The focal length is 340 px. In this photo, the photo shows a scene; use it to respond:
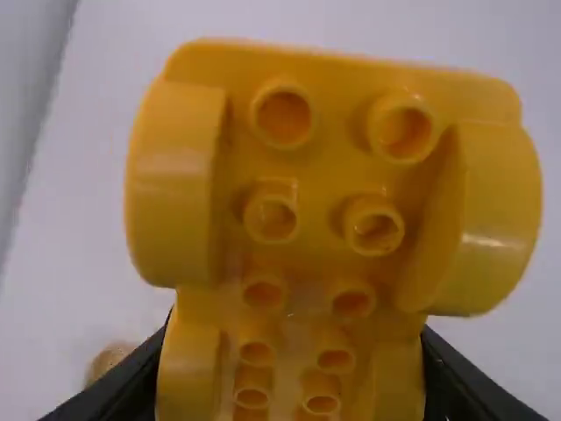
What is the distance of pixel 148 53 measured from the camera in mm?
318

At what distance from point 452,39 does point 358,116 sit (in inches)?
9.60

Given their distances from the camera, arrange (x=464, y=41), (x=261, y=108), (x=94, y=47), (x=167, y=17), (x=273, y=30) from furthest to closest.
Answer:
(x=94, y=47), (x=167, y=17), (x=273, y=30), (x=464, y=41), (x=261, y=108)

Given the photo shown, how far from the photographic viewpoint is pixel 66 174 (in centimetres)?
35.6

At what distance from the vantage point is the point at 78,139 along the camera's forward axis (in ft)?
1.144

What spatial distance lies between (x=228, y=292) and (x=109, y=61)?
35.2 centimetres

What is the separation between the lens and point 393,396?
72mm

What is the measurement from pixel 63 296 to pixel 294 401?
38.3cm

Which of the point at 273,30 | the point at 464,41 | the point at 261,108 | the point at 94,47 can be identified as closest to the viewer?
the point at 261,108

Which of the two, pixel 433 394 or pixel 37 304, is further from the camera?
pixel 37 304

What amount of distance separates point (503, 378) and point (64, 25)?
1.700 ft

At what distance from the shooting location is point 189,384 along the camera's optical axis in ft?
0.222

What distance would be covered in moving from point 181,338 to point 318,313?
0.028m

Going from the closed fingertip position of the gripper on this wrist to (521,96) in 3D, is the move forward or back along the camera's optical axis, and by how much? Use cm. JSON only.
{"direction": "forward", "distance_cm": 13.9}

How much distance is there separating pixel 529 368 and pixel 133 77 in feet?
1.341

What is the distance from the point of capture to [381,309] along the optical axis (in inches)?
2.68

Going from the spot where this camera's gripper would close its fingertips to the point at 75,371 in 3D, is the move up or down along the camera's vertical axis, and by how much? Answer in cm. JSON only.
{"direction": "down", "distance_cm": 13.7}

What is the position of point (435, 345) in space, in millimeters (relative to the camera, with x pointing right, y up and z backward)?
(32, -28, -73)

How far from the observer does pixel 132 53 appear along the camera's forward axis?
1.060ft

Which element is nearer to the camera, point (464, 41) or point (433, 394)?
point (433, 394)

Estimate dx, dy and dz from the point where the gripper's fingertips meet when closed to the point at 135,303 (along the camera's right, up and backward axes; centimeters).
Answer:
(-15.2, -5.4, -24.4)

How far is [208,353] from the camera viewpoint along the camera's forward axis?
0.068 metres

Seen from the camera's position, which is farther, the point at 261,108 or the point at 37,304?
the point at 37,304

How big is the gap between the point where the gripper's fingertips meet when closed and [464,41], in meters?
0.249

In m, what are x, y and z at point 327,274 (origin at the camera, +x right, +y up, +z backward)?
(0.007, -0.011, -0.065)

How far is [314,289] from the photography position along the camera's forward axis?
0.066 meters

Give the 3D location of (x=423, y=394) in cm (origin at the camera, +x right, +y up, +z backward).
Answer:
(2.9, -3.8, -7.2)
